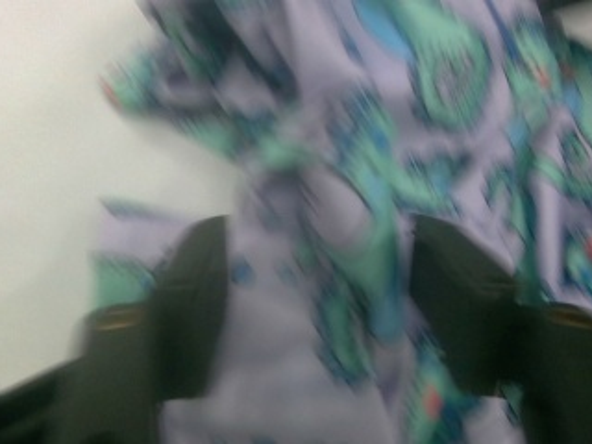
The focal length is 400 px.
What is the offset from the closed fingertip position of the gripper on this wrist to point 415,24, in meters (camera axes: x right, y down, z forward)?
(0.038, -0.080, 0.037)

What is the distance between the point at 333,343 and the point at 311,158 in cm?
4.7

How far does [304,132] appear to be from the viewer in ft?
0.349

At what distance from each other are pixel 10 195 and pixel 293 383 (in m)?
0.121

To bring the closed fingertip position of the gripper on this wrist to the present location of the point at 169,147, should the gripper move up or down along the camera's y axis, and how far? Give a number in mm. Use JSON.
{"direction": "up", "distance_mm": 37}

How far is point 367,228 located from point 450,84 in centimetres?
9.3

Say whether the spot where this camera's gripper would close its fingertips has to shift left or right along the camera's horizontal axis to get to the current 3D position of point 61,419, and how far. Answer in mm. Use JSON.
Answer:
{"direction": "left", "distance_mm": 37}

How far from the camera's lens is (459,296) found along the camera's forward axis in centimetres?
7.5

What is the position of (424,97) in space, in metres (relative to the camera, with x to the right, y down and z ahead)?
(0.047, -0.046, 0.149)

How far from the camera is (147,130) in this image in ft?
0.536

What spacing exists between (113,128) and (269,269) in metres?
0.098

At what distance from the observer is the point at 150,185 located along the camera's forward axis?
153mm

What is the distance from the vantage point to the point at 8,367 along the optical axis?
0.119m

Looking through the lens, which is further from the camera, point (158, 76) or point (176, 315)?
point (158, 76)

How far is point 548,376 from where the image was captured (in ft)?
0.195

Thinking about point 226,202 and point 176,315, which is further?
point 226,202

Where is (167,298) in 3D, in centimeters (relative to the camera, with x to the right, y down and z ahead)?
(-2.4, 1.5, 7.5)

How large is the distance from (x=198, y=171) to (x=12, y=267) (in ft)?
0.242

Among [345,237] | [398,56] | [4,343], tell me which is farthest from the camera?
[398,56]

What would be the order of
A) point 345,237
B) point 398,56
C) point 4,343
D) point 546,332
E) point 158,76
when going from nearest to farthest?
1. point 546,332
2. point 345,237
3. point 4,343
4. point 398,56
5. point 158,76

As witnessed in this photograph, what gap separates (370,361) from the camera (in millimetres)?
99

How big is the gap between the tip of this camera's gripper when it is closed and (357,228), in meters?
0.020

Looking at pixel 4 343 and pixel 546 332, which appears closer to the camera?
pixel 546 332

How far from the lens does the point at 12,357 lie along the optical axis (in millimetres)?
120

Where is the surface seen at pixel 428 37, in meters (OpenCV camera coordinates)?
(0.050, -0.070, 0.153)

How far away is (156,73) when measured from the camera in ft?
0.544

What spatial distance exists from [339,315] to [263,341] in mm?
22
